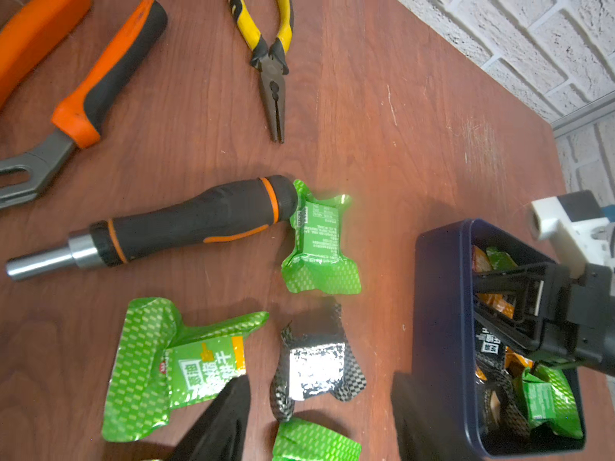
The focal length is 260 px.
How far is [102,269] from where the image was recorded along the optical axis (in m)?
0.157

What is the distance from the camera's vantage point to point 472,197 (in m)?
0.352

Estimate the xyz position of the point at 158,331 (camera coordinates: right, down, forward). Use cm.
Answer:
(-8.5, 5.5, 15.2)

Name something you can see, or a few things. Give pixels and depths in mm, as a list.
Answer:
- black screwdriver handle (199, 223): 159 mm
- black packet (319, 368): 176 mm

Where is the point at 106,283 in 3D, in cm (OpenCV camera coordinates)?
(-11.6, 2.9, 15.7)

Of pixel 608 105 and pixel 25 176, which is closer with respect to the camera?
pixel 25 176

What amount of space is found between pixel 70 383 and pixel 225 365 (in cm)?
7.7

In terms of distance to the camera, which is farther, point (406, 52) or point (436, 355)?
point (406, 52)

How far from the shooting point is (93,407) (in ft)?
0.465

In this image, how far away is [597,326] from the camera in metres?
0.176

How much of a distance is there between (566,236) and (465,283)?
4.18 inches

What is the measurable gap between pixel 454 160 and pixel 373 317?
25.4cm

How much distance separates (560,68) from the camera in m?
0.482

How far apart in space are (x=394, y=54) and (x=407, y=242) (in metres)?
0.246

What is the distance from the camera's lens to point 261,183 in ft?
0.584

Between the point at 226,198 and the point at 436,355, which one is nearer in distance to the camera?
the point at 226,198

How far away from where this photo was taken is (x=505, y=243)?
0.284 m

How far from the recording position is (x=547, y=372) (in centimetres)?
26.3
